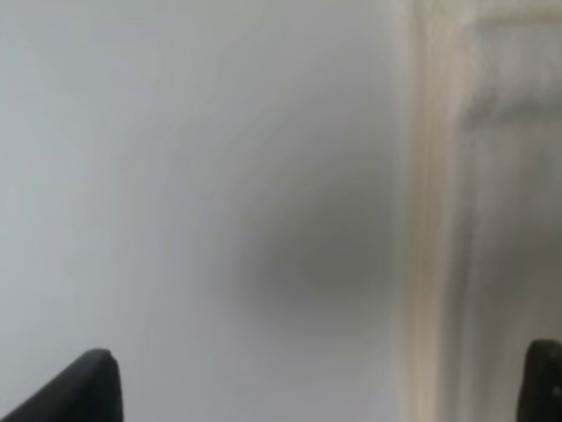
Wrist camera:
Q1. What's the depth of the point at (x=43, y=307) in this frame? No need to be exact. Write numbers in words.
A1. Seventeen centimetres.

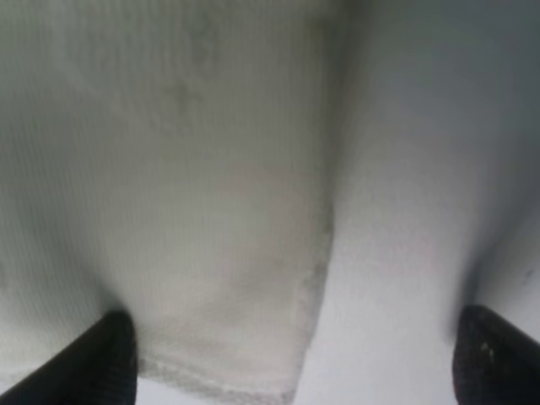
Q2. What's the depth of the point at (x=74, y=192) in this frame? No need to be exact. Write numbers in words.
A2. Ten centimetres.

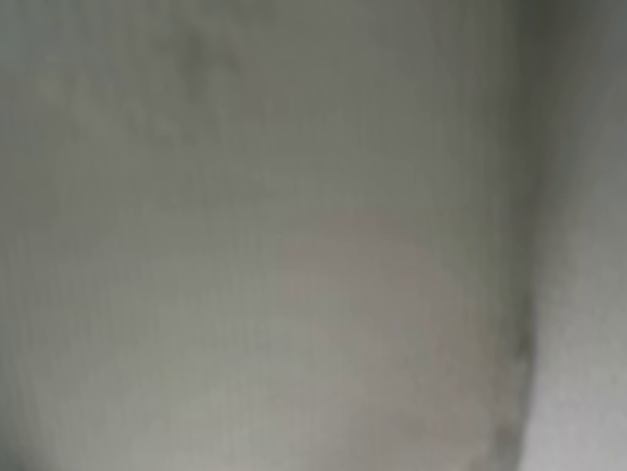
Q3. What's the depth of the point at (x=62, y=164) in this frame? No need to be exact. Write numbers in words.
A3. Ten centimetres.

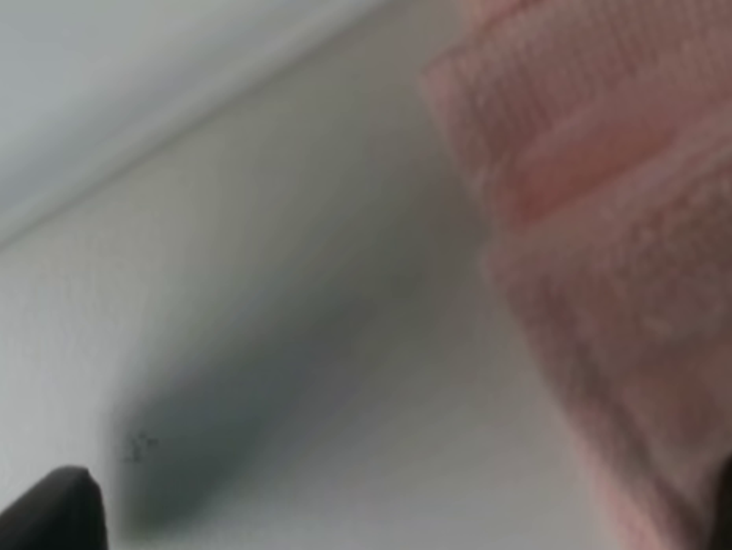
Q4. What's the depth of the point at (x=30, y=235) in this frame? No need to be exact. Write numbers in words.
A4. Twelve centimetres.

